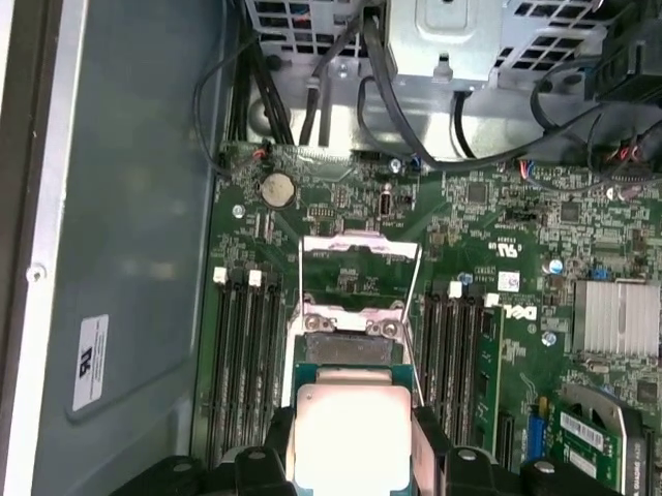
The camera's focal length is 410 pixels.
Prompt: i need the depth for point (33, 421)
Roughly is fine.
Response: Depth: 10 cm.

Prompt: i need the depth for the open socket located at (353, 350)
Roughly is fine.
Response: Depth: 25 cm.

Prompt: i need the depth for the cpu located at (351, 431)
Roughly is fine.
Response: Depth: 15 cm.

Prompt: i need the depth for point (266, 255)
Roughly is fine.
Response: Depth: 25 cm.

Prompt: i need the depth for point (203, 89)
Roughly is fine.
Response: Depth: 23 cm.

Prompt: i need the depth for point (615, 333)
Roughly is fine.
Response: Depth: 23 cm.

